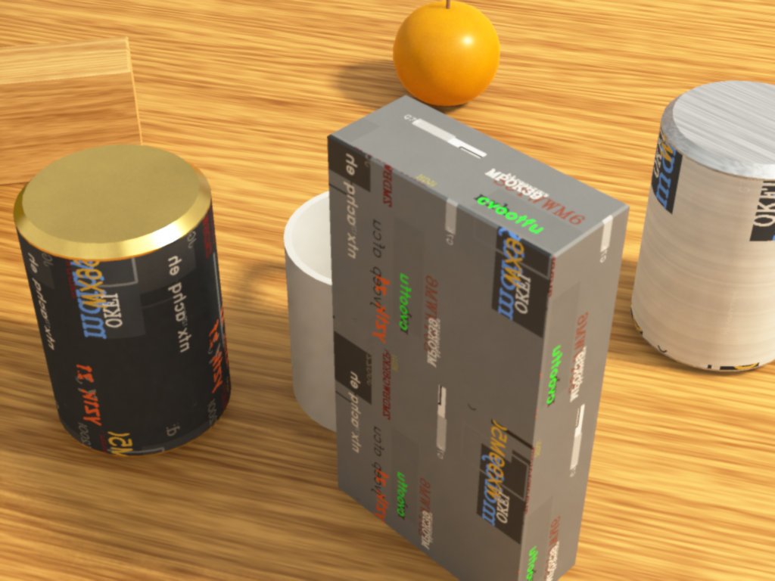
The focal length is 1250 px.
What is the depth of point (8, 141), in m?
0.65
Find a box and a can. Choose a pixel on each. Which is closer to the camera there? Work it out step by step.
Box: pixel (468, 339), depth ≈ 39.3 cm
Can: pixel (127, 296), depth ≈ 45.7 cm
Depths: 39.3 < 45.7
Closer: box
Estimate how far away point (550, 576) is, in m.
0.46
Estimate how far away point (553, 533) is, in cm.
44.1
